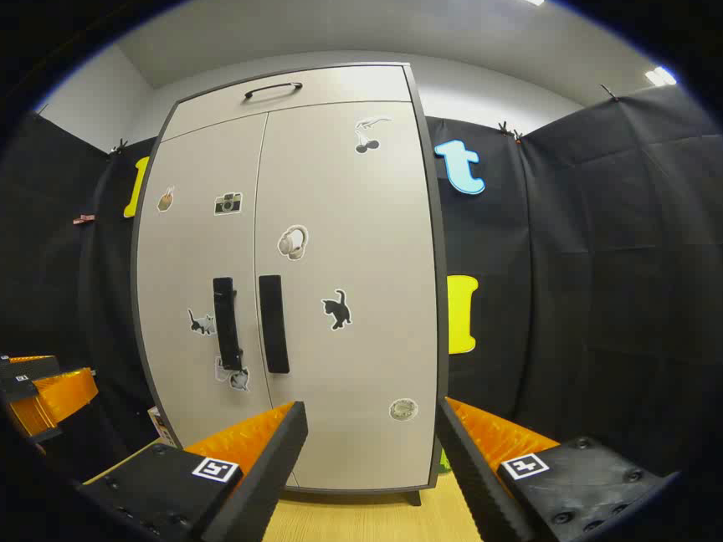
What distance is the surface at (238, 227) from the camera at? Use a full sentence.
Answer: The picture puts the surface at (238, 227) at a depth of 14 inches.
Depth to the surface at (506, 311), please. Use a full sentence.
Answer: The distance between the lens and the surface at (506, 311) is 34 inches.
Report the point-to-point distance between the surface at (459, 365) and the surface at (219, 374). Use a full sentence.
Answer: Taking depth into account, the surface at (459, 365) and the surface at (219, 374) are 32 inches apart.
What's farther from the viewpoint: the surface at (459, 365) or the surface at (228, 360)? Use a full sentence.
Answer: Of the two, the surface at (459, 365) and the surface at (228, 360), the farther is the surface at (459, 365).
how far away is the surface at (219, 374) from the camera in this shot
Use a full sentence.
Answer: The depth of the surface at (219, 374) is 14 inches.
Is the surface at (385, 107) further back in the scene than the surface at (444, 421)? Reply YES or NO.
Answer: YES
